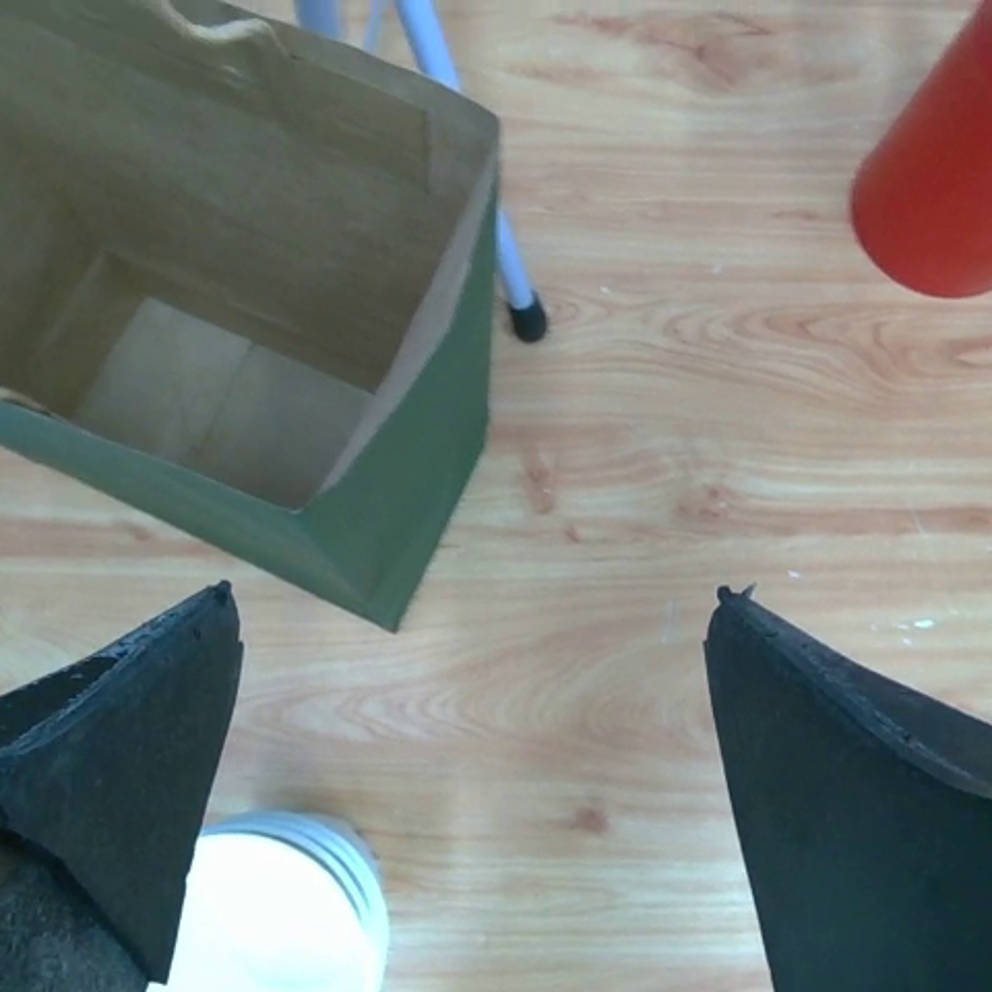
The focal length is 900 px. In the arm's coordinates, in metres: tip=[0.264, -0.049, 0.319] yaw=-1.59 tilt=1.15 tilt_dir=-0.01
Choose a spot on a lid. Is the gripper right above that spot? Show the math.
Lid: pixel (273, 939)
Going straight down, the gripper lands at: (479, 700)
Gap right in the picture ≈ -0.061 m
Gap up in the picture ≈ -0.080 m
Picture right, in the arm's axes = (cos(yaw), sin(yaw)) = (cos(-1.59), sin(-1.59)) = (-0.019, -1.000)
Picture up, in the arm's axes = (-sin(yaw), cos(yaw)) = (1.000, -0.019)
Move = gap right · picture right + gap up · picture up = -0.061 · (-0.019, -1.000) + (-0.080) · (1.000, -0.019) = (-0.079, 0.063) m
Goal = tip + move = (0.264, -0.049) + (-0.079, 0.063) = (0.185, 0.014) m
Length of the move = √((-0.079)² + 0.063²) = 0.101 m
Lined up (within 0.02 m)? 0.101 ≥ 0.02, so no
